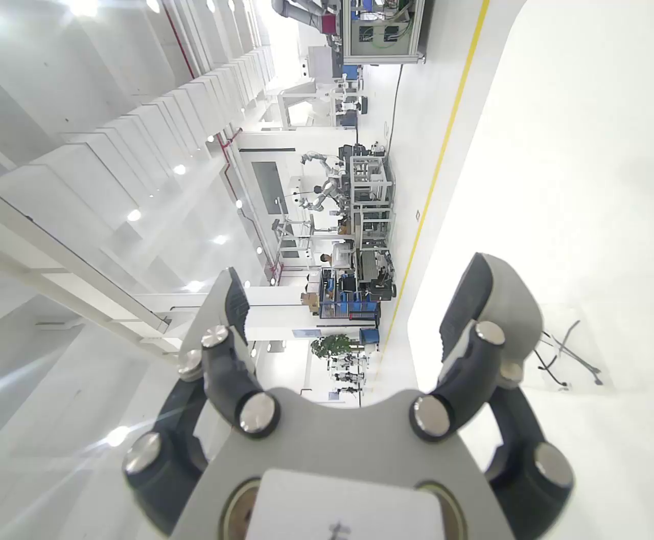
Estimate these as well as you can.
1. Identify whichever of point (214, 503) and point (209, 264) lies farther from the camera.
point (209, 264)
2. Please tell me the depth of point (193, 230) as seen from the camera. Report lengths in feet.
approx. 16.5 ft
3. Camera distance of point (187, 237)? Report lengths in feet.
approx. 15.9 ft
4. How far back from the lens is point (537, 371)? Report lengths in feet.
approx. 1.0 ft
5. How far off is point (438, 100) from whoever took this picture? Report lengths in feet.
approx. 7.5 ft
